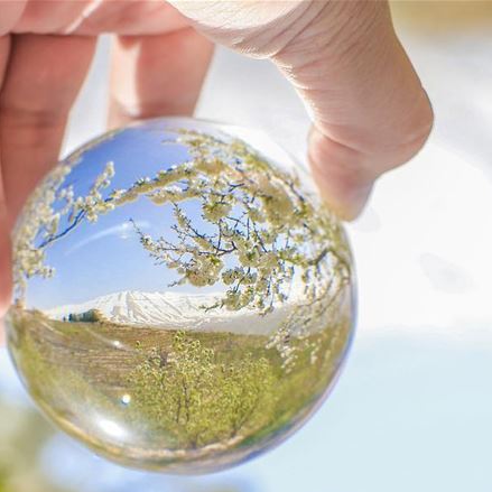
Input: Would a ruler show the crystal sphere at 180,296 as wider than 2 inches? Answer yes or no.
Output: yes
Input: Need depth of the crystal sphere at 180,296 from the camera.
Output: Seen from the camera, the crystal sphere at 180,296 lies at a depth of 32.5 centimetres.
